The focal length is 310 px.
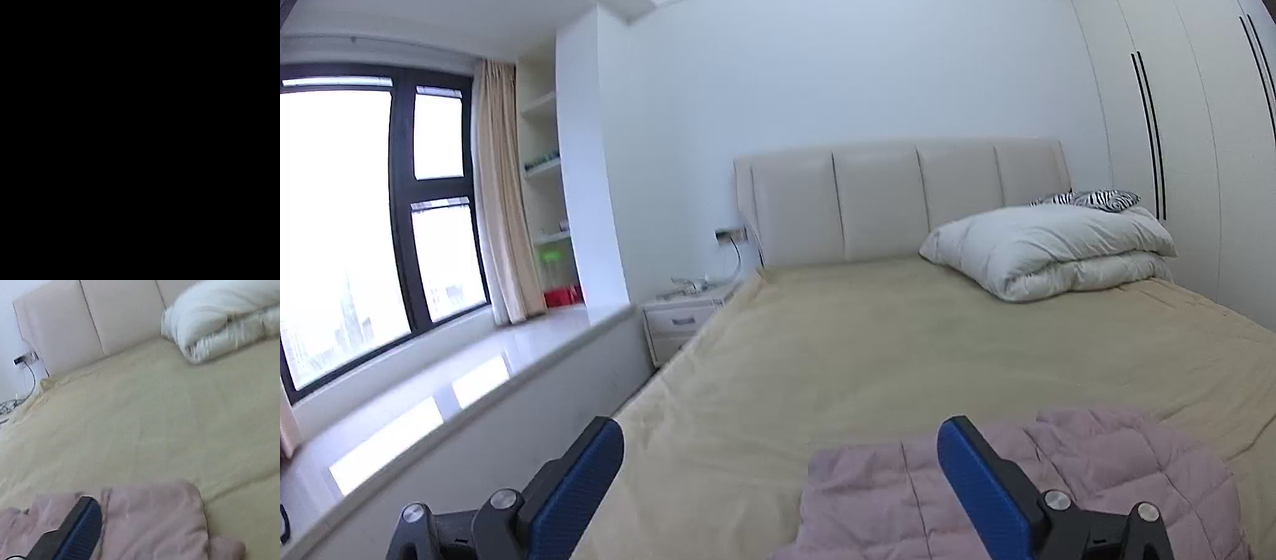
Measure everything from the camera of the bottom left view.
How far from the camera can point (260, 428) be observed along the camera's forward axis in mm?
482

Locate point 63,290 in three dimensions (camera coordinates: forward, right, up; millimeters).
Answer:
(2036, -570, 897)

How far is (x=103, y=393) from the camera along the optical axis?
44.95 inches

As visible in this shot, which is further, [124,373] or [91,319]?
[91,319]

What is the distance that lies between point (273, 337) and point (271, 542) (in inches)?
36.25

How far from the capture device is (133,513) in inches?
12.85

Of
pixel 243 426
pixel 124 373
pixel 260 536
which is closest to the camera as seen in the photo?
pixel 260 536

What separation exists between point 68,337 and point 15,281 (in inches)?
27.38

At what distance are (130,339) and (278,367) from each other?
1416 mm

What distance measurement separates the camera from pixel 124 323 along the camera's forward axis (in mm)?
1994

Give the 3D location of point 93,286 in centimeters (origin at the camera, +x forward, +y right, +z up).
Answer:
(197.2, -34.2, 88.9)

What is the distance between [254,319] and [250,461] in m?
0.769

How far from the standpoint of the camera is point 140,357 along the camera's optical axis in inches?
61.18

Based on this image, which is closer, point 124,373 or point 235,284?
point 235,284

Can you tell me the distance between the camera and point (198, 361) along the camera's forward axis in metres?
1.046

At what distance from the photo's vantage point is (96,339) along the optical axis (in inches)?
81.51

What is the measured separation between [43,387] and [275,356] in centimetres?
151.5

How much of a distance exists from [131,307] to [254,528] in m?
1.872

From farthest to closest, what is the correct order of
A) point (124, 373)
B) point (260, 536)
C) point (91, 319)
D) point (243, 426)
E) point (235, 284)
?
point (91, 319), point (124, 373), point (235, 284), point (243, 426), point (260, 536)

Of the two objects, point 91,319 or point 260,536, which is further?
point 91,319

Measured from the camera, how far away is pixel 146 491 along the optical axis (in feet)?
1.134

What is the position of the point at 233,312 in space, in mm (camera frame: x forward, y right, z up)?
(1021, 315, 382)

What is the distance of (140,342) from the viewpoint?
2.014m
